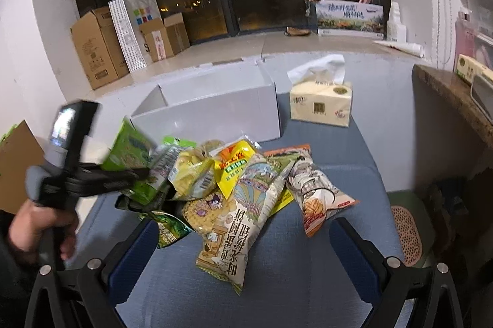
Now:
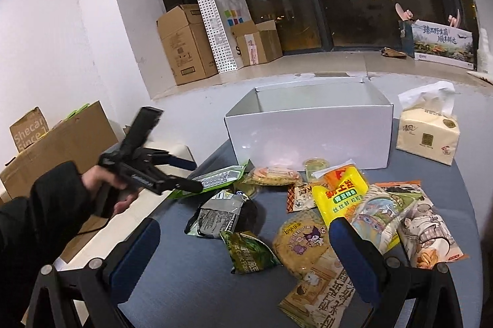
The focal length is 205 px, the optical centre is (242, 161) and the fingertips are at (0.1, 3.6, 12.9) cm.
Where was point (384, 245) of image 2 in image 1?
[270, 200]
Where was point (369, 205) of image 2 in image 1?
[248, 170]
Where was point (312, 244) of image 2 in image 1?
[212, 208]
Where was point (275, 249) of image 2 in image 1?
[184, 215]
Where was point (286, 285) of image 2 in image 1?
[200, 247]
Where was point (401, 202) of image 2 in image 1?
[277, 164]
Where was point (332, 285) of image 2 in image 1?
[226, 238]
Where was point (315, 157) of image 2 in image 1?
[210, 139]
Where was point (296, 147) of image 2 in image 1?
[194, 133]
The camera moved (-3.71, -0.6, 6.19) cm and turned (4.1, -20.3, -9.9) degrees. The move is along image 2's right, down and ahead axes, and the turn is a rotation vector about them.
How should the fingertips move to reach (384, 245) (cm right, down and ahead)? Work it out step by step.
In image 1: (270, 200)
Lens distortion: too large to triangulate
Estimated depth ≈ 15.9 cm
Right of the camera ≈ 14.7 cm
Down from the camera ≈ 8.6 cm
From the fingertips = (right, down, depth) − fingertips = (14.7, 8.6, 15.9) − (0.1, 3.6, 12.9) = (14.6, 5.0, 3.0) cm
Would closing now pinch that exact spot? no
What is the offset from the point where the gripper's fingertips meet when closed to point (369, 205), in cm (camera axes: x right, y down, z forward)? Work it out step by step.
In image 1: (248, 170)
Lens distortion: too large to triangulate
Estimated depth ≈ 17.4 cm
Right of the camera ≈ 12.9 cm
Down from the camera ≈ 4.5 cm
From the fingertips = (right, down, depth) − fingertips = (12.9, 4.5, 17.4) − (0.1, 3.6, 12.9) = (12.8, 0.9, 4.5) cm
Would closing now pinch that exact spot? no
